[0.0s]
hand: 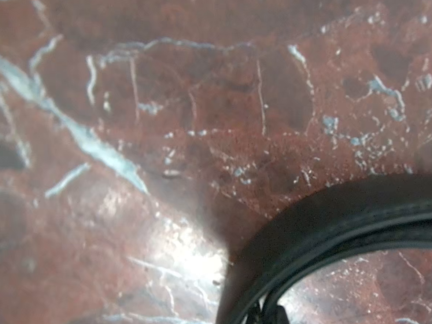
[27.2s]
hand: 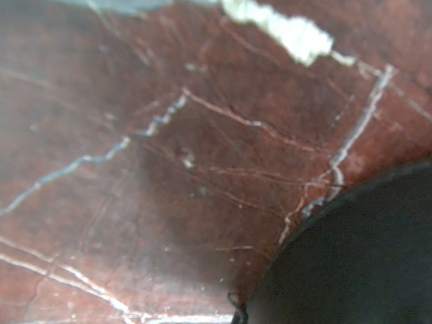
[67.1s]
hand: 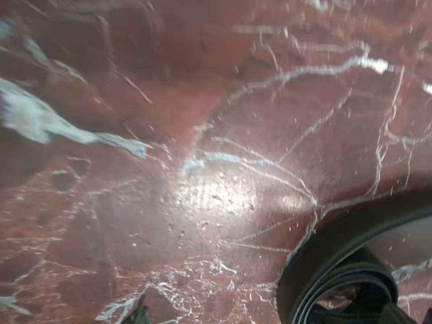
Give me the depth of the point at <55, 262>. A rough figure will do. 0.18 m
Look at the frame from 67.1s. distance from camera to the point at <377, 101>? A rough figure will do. 0.16 m
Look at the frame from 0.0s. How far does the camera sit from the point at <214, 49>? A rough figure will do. 0.09 m
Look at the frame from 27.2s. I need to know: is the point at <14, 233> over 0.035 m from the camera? yes
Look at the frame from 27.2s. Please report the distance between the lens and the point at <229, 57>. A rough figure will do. 0.05 m
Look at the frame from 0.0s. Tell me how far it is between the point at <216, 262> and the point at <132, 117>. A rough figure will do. 0.07 m
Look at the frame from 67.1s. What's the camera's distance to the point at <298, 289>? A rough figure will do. 0.18 m
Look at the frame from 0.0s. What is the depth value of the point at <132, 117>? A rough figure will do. 0.10 m
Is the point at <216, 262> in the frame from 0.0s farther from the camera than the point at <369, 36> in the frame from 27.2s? yes
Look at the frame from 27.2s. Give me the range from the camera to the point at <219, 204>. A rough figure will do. 0.07 m
